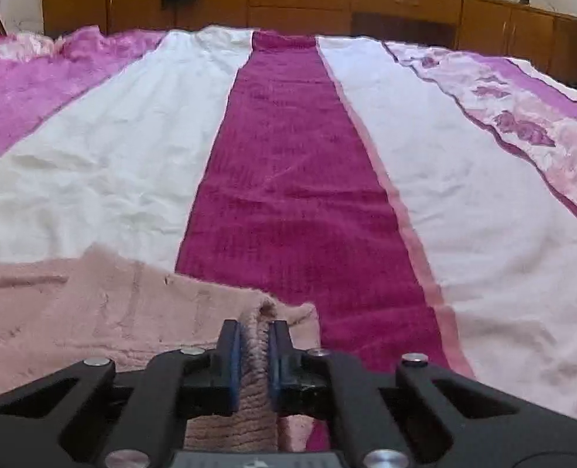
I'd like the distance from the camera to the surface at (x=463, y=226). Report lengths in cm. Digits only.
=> 36.3
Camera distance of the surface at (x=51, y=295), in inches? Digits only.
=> 10.7
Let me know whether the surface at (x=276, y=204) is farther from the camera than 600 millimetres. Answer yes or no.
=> no
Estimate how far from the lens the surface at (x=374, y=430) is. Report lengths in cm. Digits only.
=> 6.5
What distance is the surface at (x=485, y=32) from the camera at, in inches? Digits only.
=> 80.2
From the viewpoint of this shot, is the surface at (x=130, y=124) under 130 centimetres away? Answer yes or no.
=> yes
